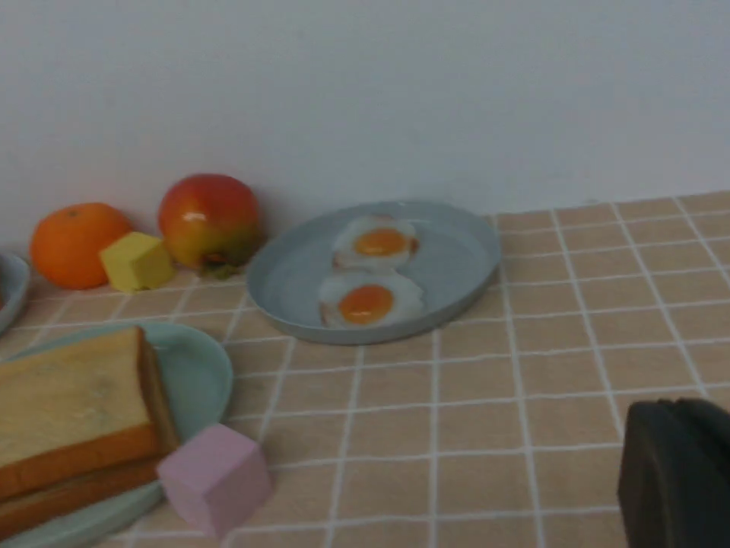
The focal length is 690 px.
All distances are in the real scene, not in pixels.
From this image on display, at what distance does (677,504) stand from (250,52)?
0.50m

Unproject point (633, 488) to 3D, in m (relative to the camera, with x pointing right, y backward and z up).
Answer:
(0.038, -0.096, -0.030)

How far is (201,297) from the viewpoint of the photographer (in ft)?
1.76

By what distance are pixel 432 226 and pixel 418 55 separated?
0.436ft

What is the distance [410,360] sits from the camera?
0.43 metres

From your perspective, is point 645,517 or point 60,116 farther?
point 60,116

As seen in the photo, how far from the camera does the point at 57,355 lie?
16.25 inches

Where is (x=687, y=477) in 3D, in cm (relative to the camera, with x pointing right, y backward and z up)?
(4.2, -8.7, -2.6)

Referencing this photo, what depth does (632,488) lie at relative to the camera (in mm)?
98

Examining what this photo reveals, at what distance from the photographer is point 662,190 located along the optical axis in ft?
1.83

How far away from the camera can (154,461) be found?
35.8cm

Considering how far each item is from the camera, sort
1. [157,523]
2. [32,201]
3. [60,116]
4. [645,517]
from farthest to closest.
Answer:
[32,201]
[60,116]
[157,523]
[645,517]

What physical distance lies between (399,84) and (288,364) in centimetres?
23.5

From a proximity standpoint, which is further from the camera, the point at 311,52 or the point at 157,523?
the point at 311,52

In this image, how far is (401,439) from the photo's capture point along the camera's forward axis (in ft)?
1.21

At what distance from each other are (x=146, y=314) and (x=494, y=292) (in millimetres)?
259

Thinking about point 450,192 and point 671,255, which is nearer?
point 671,255

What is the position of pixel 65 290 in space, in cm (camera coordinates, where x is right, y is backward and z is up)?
(-24.3, -57.7, -1.4)

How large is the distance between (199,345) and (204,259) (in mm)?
111

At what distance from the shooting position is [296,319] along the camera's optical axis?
0.48m

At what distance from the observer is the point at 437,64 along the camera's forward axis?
1.711 ft

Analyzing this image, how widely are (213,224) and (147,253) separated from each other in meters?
0.06

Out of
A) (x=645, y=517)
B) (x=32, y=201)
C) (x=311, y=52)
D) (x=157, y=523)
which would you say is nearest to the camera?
(x=645, y=517)
